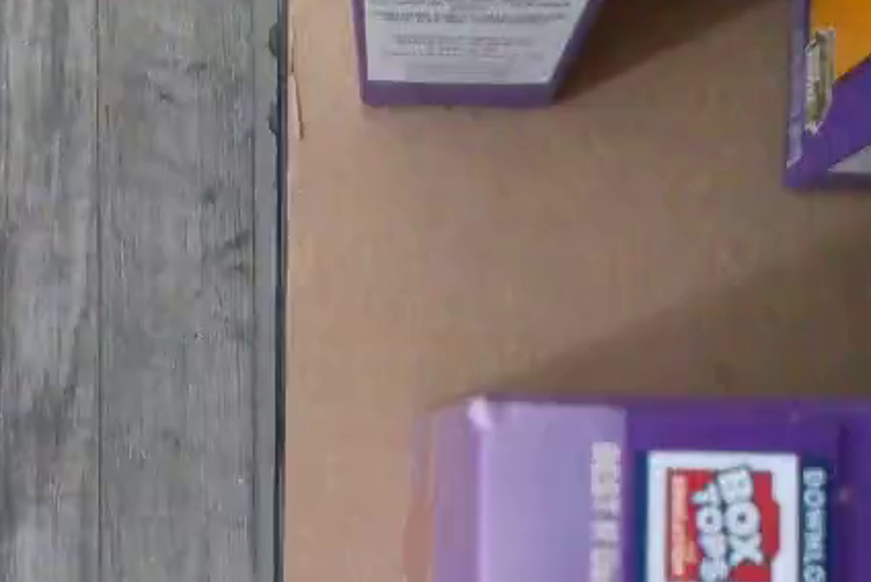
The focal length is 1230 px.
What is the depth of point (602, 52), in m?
0.305
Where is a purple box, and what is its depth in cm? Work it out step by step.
Pixel: (475, 15)
Edges: (354, 15), (594, 15)
Size in the image = 594 − 354 = 240 px
Physical size ≈ 4.6 cm
Distance from the camera = focal length × physical size / size in the image = 1230 × 4.6 / 240 = 23.6 cm
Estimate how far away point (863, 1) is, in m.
0.251
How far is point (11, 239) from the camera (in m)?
0.374
